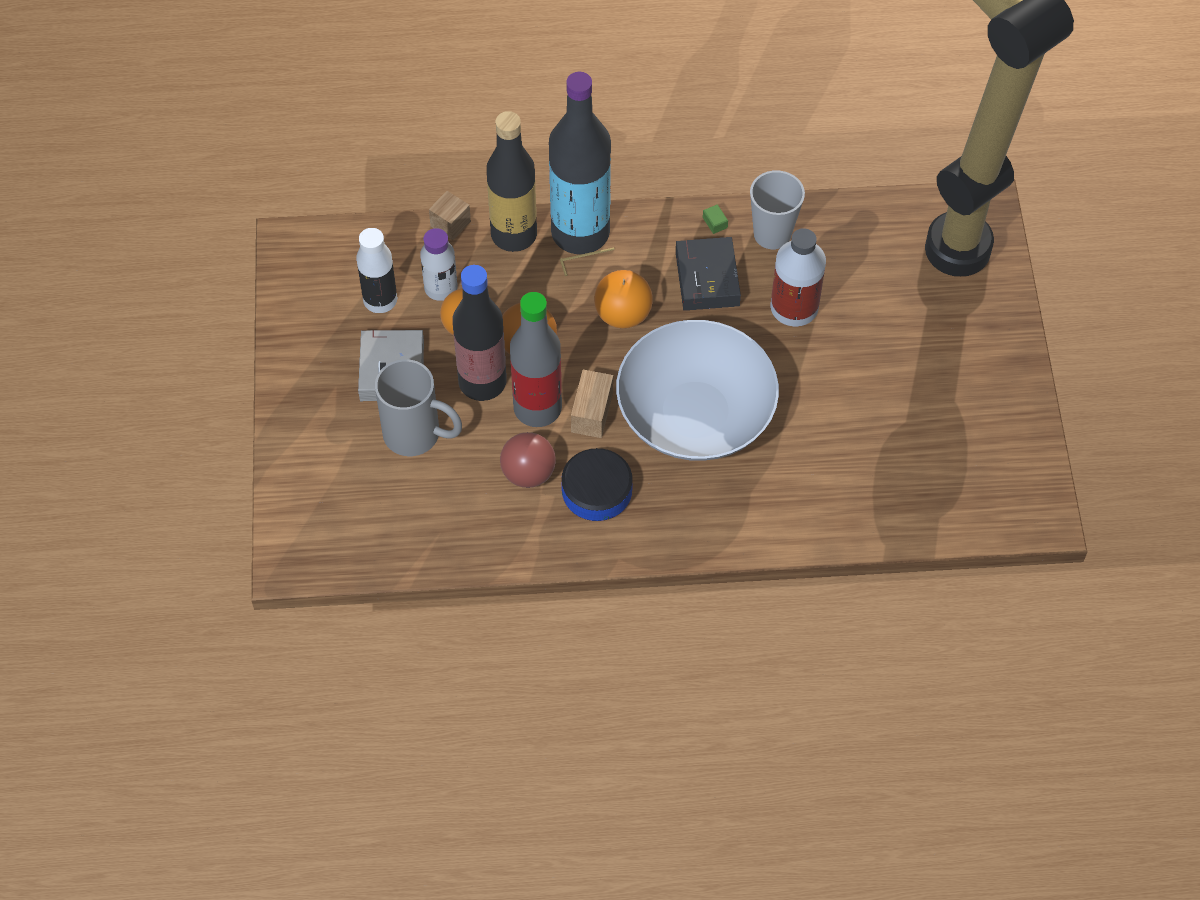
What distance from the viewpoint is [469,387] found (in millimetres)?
2755

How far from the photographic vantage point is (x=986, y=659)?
338.6 centimetres

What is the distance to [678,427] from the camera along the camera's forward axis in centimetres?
275.4

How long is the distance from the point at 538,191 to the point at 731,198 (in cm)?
93.3

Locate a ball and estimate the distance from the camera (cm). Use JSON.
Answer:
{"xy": [527, 460], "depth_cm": 266.3}

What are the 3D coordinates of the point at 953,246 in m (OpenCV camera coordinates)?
(0.447, -0.257, 2.844)

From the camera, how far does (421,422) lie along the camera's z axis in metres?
2.677

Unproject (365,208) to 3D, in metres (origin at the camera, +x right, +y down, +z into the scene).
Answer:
(-0.396, -0.408, 3.796)

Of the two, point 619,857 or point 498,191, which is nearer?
point 498,191

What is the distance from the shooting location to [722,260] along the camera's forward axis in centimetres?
284.9

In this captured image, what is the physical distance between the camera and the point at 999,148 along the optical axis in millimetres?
2653

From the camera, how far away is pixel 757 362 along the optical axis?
275.9cm

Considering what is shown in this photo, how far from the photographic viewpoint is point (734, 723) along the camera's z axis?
3.334m

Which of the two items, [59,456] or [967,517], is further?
[59,456]

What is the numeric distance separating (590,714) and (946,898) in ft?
1.905

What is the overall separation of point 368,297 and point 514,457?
12.26 inches

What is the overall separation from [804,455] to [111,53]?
1.794m
